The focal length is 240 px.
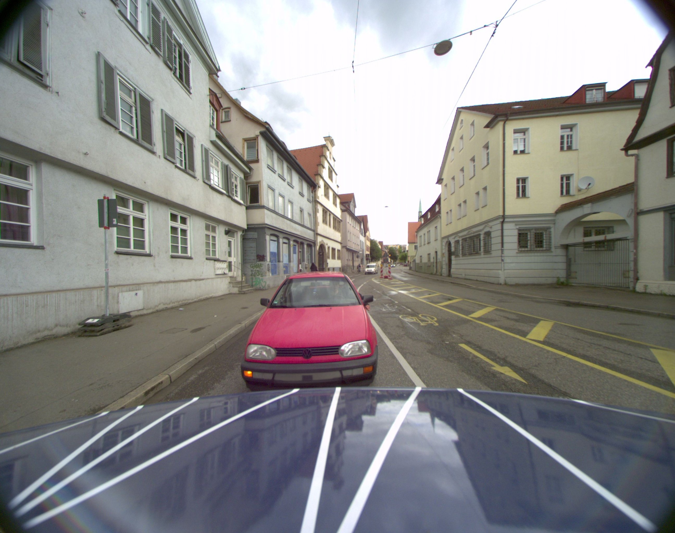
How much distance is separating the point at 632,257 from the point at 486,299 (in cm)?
696

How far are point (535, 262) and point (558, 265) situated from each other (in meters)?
1.24

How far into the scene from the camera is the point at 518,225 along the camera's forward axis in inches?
605

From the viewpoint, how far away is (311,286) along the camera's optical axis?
13.4 ft

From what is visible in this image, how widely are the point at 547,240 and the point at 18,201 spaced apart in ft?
73.6

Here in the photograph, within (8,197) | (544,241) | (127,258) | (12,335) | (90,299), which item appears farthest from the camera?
(544,241)

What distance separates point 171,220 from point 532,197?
64.6 ft

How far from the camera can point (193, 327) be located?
6.21 meters

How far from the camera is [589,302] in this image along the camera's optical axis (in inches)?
368

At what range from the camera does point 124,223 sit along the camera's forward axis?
6614mm

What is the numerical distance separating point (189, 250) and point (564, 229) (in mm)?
20365

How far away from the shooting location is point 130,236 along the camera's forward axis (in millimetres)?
6691

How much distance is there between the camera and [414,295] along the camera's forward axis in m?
12.3

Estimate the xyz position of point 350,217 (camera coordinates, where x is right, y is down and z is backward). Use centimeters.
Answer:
(206, -881, -4036)

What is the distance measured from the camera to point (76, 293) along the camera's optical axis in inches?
205

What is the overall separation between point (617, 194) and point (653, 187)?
57.6 inches

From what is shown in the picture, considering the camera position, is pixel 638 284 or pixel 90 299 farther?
pixel 638 284

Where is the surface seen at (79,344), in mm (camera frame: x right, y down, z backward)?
(-5252, 1528, -4807)

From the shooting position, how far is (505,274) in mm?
15483

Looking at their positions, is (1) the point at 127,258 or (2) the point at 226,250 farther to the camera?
(2) the point at 226,250

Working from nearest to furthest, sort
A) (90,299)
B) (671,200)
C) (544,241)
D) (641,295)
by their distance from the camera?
1. (90,299)
2. (671,200)
3. (641,295)
4. (544,241)

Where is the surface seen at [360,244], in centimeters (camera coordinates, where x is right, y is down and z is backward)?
(446, -502, -4863)

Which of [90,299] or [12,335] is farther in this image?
[90,299]
